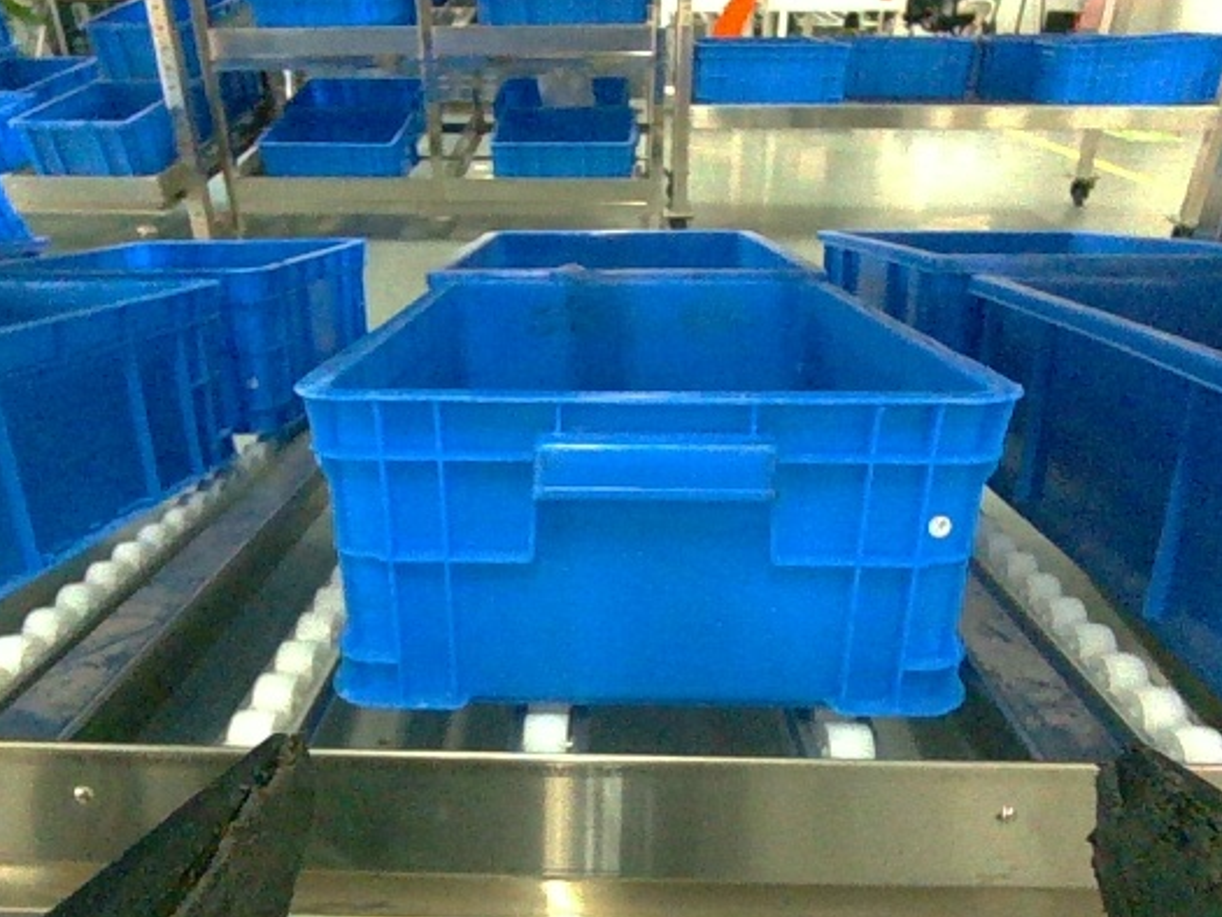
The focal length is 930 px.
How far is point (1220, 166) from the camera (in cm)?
101.4
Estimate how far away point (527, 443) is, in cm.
40.2
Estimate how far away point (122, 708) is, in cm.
46.0
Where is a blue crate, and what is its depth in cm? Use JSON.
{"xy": [615, 487], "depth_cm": 39.5}
